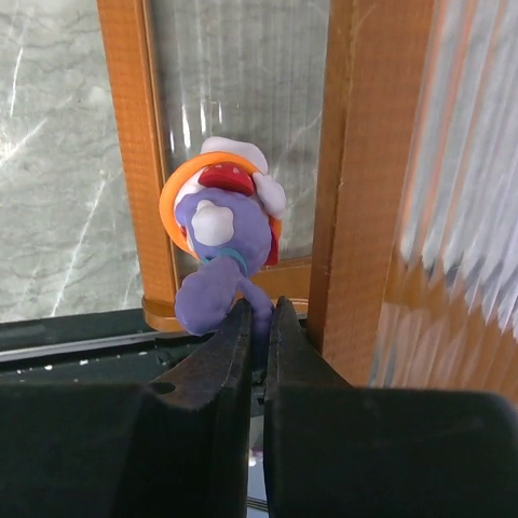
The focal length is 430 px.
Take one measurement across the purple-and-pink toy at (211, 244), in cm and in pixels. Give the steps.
True size ≈ 4.4 cm
Endpoints: (173, 240), (277, 253)
Size in pixels = √((277 - 173)² + (253 - 240)²) = 105 px
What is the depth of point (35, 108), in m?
0.201
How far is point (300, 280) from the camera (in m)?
0.285
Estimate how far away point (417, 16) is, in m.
0.087
